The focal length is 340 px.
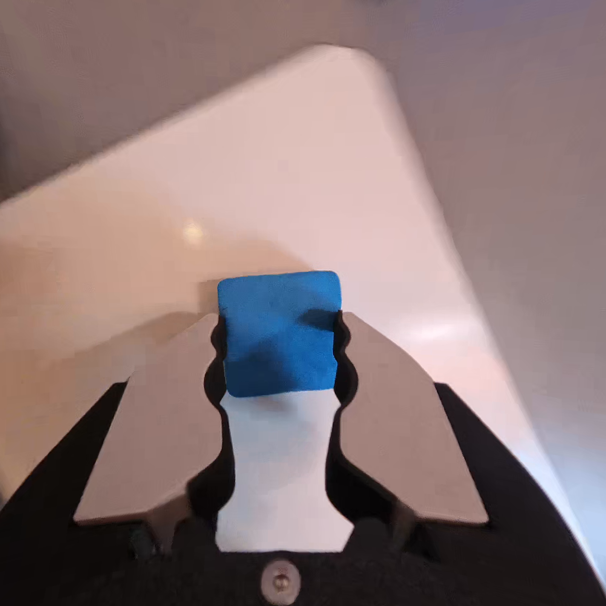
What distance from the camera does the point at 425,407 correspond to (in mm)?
85

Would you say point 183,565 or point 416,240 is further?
point 416,240

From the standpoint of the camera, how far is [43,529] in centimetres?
5.3

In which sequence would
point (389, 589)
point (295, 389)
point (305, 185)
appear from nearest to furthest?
point (389, 589)
point (295, 389)
point (305, 185)

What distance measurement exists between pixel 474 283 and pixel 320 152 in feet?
0.317

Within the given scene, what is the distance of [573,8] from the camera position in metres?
0.187

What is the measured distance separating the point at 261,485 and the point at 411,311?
0.363ft

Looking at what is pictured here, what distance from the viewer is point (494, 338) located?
6.93 inches

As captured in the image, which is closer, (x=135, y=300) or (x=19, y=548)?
(x=19, y=548)

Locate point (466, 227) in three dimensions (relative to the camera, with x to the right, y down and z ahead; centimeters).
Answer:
(7.9, -3.5, 17.6)

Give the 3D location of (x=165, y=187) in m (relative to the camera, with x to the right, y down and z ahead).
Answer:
(-0.061, -0.050, 0.156)

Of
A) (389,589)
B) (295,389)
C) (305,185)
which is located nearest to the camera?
(389,589)

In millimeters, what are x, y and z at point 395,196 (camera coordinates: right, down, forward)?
(43, -48, 171)

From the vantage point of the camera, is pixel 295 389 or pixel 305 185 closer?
pixel 295 389

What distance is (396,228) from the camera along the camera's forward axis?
171 millimetres

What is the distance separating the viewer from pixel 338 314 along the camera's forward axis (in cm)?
12.7

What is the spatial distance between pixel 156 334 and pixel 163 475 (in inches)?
3.90

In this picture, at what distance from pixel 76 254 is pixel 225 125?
88 millimetres

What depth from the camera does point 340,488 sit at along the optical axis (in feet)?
0.229

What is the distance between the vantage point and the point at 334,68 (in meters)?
0.169

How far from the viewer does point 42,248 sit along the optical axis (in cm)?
14.7

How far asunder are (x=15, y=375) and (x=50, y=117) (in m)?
0.114

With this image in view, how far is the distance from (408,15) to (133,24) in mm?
122
